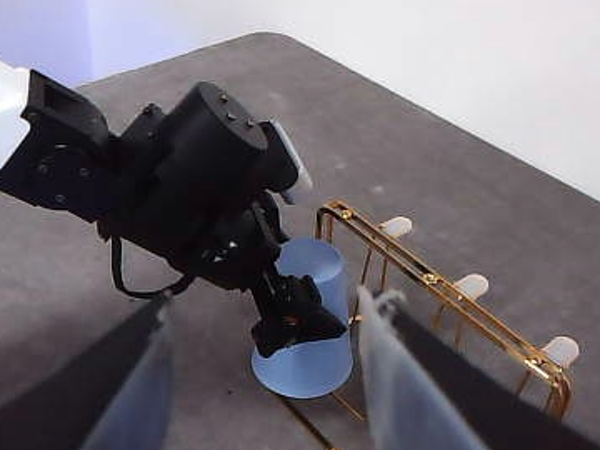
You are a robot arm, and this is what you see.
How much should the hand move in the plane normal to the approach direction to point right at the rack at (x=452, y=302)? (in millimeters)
right 117, down 201

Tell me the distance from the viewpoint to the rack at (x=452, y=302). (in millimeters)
514

